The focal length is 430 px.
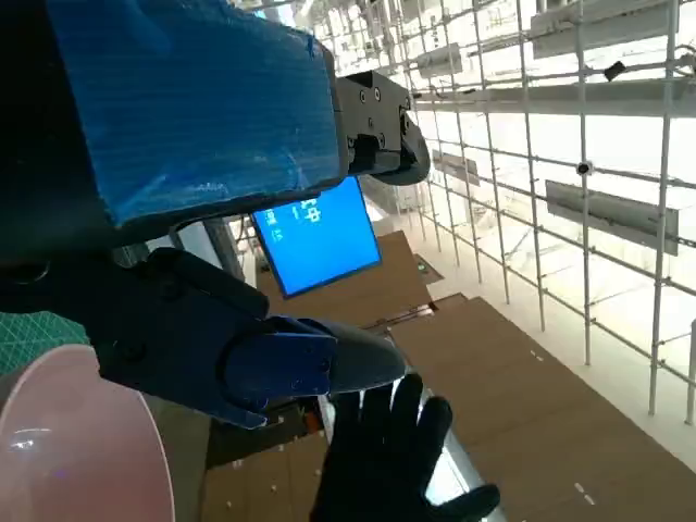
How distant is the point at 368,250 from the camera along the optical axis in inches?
54.27

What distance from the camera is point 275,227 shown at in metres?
1.260
